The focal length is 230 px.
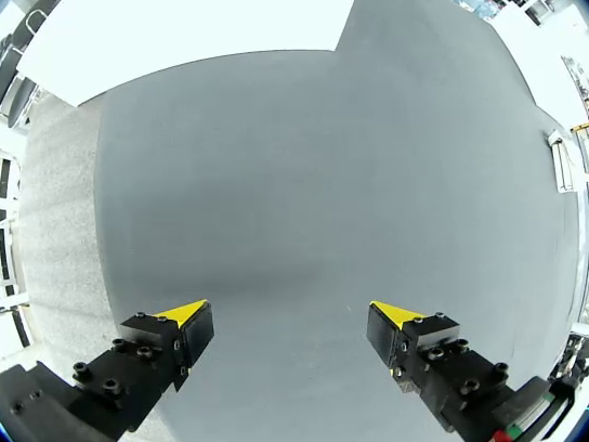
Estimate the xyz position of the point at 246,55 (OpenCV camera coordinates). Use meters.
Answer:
(-0.055, -0.196, 0.216)

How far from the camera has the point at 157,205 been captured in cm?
20.3

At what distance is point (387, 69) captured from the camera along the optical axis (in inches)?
9.09

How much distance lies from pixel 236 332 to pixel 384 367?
0.177m

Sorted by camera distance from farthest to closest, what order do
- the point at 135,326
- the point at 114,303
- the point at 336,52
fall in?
the point at 336,52 > the point at 114,303 > the point at 135,326

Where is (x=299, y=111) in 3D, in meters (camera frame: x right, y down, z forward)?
(0.006, -0.114, 0.219)

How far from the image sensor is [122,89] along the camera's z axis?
7.96 inches

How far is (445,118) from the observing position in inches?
9.25

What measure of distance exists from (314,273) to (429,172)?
0.173 m

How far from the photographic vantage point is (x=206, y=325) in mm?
101

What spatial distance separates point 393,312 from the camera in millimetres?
93

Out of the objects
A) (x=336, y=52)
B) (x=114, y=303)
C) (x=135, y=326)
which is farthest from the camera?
(x=336, y=52)

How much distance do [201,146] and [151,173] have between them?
0.063 metres

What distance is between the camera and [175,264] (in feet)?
0.665

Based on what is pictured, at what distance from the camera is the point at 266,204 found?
212mm

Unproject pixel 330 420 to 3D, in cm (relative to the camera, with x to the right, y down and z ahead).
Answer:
(4.9, 25.5, 20.8)

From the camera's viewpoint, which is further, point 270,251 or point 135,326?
point 270,251

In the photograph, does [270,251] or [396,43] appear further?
[396,43]

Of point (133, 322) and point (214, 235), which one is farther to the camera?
point (214, 235)

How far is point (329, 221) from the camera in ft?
0.709

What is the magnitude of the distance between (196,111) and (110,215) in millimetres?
151

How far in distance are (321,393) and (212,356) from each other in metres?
0.131

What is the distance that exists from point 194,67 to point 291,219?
0.711ft
